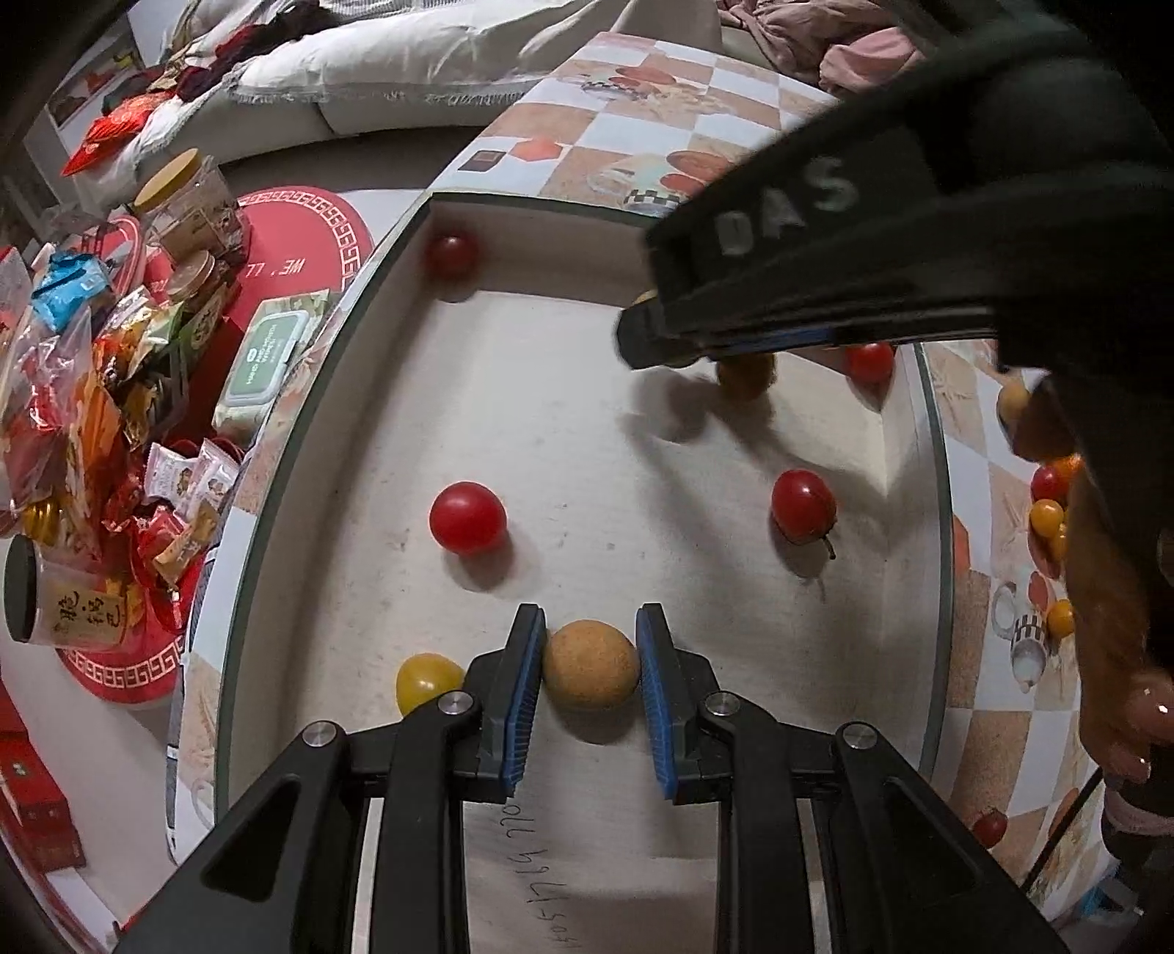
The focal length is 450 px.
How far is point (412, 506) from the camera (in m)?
0.139
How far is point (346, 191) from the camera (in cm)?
92.6
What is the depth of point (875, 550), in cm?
14.8
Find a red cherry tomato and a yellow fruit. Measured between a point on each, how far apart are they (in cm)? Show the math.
Red cherry tomato: at (467, 521), depth ≈ 12.0 cm
Yellow fruit: at (425, 677), depth ≈ 10.6 cm
Difference across the image ≈ 4.1 cm
Depth difference = 12.0 - 10.6 = 1.4 cm
Straight-line distance = sqrt(difference across the image^2 + depth difference^2) = sqrt(4.1^2 + 1.4^2) = 4.3 cm
